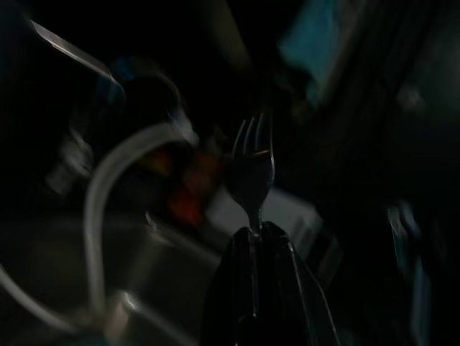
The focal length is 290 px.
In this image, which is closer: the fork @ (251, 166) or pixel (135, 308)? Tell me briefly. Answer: Pretty sure it's the fork @ (251, 166).
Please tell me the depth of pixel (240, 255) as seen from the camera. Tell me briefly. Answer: About 84 millimetres from the camera.
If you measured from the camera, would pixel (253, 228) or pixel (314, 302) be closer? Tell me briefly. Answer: That's pixel (314, 302).
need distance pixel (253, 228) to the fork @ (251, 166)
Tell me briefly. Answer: I get 32 millimetres.
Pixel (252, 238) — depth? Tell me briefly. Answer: Somewhere near 92 millimetres.
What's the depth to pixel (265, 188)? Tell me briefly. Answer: Depth: 122 millimetres.
